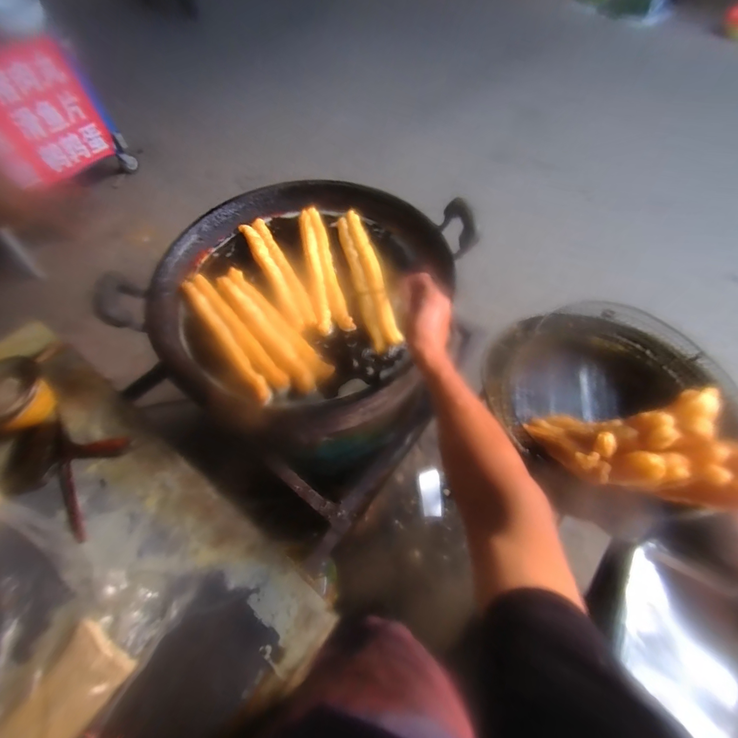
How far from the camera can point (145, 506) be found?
0.627 m

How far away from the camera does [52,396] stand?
2.278 feet

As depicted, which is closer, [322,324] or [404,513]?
[322,324]

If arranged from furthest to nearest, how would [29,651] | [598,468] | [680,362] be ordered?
[680,362], [29,651], [598,468]

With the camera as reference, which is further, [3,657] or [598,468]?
[3,657]

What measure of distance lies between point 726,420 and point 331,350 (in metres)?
0.720

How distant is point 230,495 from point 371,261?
945 mm

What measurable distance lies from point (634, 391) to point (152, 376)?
48.00 inches

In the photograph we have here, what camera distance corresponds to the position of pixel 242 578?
1.842 ft

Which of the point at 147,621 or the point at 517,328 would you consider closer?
the point at 147,621

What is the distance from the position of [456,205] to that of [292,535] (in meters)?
1.162

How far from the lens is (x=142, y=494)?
2.093 feet

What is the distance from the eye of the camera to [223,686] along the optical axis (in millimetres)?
500

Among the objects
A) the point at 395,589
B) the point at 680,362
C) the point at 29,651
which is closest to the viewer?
the point at 29,651

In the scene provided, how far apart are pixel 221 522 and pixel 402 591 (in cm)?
95.6

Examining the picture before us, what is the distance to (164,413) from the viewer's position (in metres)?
1.030

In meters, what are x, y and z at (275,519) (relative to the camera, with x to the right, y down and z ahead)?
(-0.334, 0.539, 1.297)

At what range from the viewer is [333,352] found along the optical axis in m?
0.721

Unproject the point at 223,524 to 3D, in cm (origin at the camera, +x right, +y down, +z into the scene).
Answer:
(-24.3, 25.9, 60.5)

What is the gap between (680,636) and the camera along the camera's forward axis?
0.611m

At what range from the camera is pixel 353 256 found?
834mm

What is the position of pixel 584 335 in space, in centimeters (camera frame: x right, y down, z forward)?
(51.4, -8.1, 86.6)

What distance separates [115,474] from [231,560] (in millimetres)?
285
